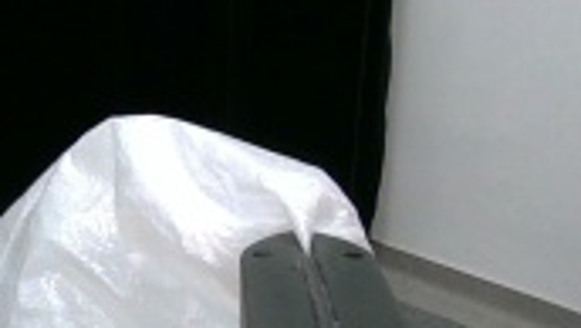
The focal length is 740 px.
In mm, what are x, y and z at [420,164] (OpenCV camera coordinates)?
(349, 4, 2041)

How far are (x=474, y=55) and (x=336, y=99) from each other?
1.513ft

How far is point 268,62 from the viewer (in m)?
1.677

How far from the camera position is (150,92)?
5.495 ft

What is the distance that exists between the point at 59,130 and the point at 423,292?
3.624 ft

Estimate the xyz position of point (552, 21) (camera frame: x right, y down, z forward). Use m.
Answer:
(0.588, -0.315, 1.754)

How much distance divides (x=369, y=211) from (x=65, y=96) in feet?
3.094

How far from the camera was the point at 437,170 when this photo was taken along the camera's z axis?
79.28 inches

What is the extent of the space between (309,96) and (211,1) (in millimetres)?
291

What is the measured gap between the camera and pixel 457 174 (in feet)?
6.494

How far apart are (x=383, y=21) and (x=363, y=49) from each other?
1.156ft

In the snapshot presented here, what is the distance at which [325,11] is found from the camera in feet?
5.148

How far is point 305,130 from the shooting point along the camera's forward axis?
5.477 feet

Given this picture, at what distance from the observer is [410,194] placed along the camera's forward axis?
208.3cm

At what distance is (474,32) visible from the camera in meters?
1.865

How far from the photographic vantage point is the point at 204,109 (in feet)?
5.549

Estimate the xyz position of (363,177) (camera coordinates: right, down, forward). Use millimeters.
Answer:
(189, 40, 1985)
